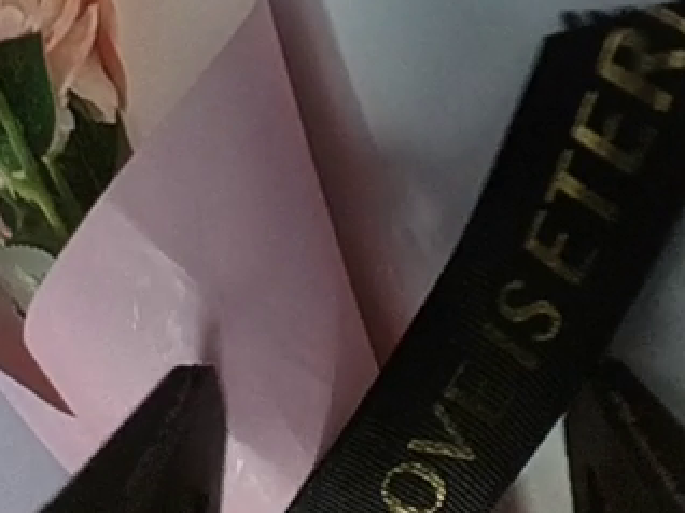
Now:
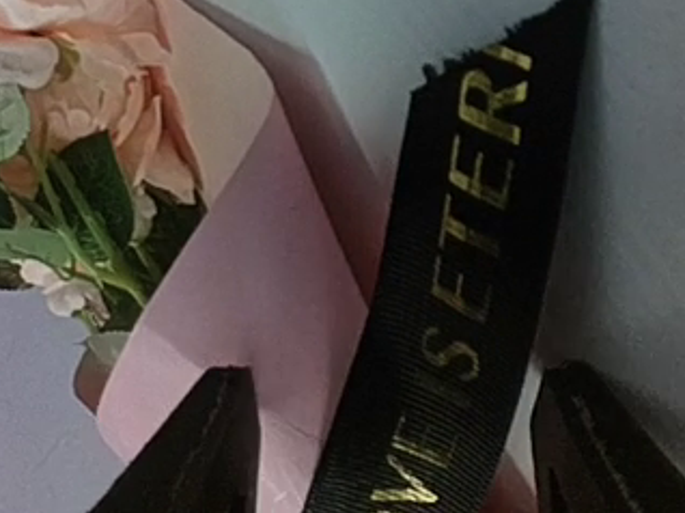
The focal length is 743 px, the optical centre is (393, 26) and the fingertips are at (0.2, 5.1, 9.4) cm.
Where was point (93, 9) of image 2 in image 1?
out of view
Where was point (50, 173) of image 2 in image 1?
out of view
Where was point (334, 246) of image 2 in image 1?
[312, 177]
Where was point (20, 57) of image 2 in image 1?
out of view
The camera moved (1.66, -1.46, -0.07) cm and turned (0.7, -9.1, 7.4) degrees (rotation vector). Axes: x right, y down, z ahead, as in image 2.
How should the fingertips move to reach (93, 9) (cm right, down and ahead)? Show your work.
Match in image 1: out of view, so can't triangulate
Depth: about 16.9 cm
Right of the camera: about -7.2 cm
Down from the camera: about -0.4 cm
Offset = (right, down, depth) - fingertips = (-7.2, -0.4, 16.9) - (0.2, 5.1, 9.4) = (-7.4, -5.5, 7.5) cm
Between the fingers? no
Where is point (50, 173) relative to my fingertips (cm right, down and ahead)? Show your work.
Match in image 1: out of view, so can't triangulate
Depth: about 18.8 cm
Right of the camera: about -9.5 cm
Down from the camera: about 4.0 cm
Offset = (right, down, depth) - fingertips = (-9.5, 4.0, 18.8) - (0.2, 5.1, 9.4) = (-9.7, -1.1, 9.4) cm
Between the fingers? no
